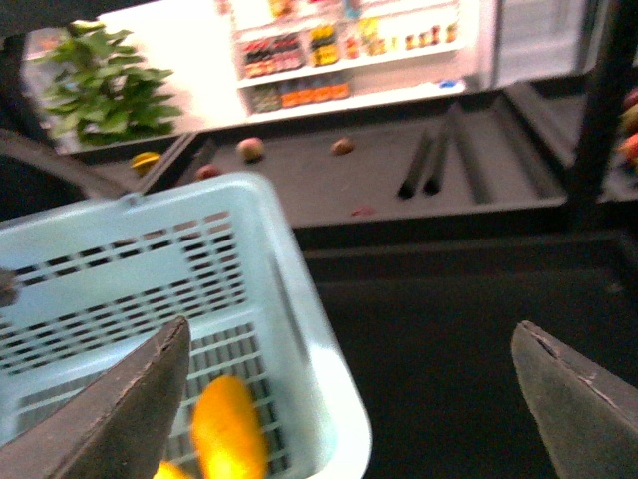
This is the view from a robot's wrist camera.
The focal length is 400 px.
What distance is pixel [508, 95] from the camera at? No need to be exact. 1238 millimeters
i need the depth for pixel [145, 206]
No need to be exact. 372 millimeters
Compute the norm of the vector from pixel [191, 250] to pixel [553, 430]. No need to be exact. 380 millimeters
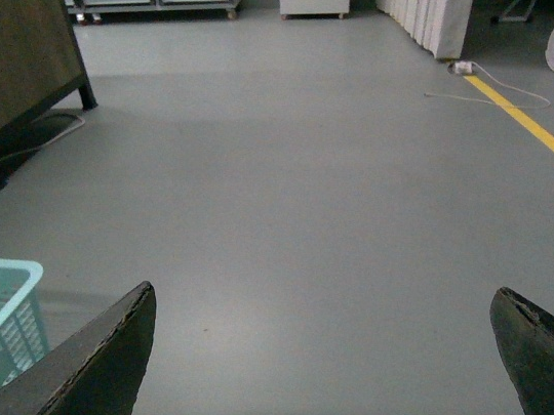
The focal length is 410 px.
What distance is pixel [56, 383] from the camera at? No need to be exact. 67 millimeters
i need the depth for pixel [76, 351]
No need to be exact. 74 millimeters
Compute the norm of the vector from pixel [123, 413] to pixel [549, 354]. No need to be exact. 87 millimeters
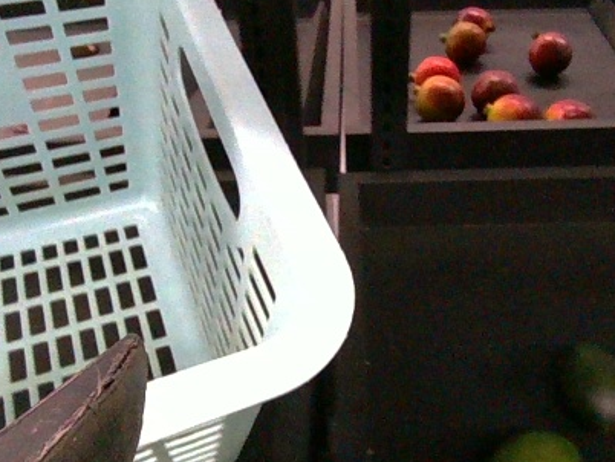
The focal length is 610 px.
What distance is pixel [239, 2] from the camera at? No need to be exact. 430 millimeters
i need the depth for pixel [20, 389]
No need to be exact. 372 millimeters
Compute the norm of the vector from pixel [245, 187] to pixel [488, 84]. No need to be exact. 808 millimeters
